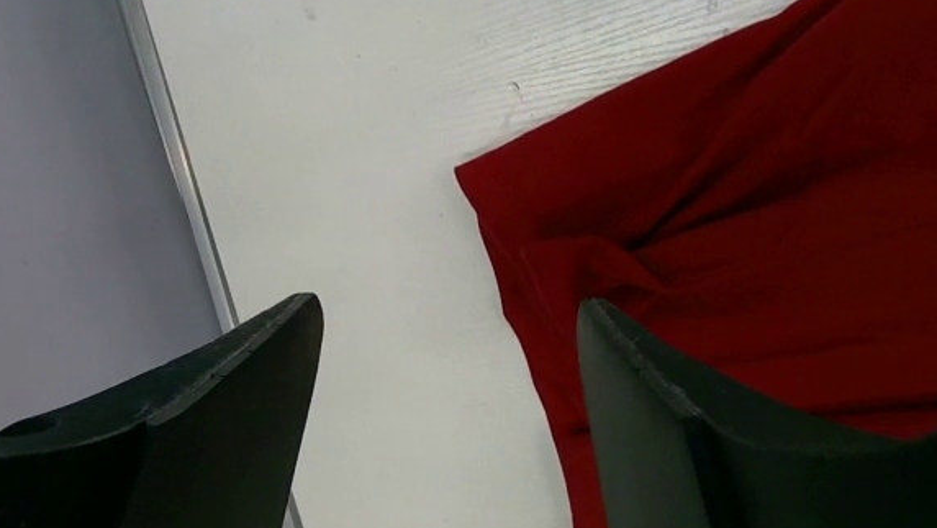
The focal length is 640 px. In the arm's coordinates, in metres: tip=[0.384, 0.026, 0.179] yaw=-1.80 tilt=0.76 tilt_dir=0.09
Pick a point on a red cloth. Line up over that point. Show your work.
Red cloth: at (782, 199)
Where the gripper would land: (557, 217)
Error right in the image ≈ 0.094 m
Error up in the image ≈ 0.012 m
Image right, in the arm's axes = (cos(yaw), sin(yaw)) = (cos(-1.80), sin(-1.80)) = (-0.227, -0.974)
Image up, in the arm's axes = (-sin(yaw), cos(yaw)) = (0.974, -0.227)
Move = error right · image right + error up · image up = 0.094 · (-0.227, -0.974) + 0.012 · (0.974, -0.227) = (-0.010, -0.094) m
Goal = tip + move = (0.384, 0.026) + (-0.010, -0.094) = (0.374, -0.068) m
Distance to move = √((-0.010)² + (-0.094)²) = 0.095 m
Lined up to begin with (within 0.02 m)? 0.095 ≥ 0.02, so no
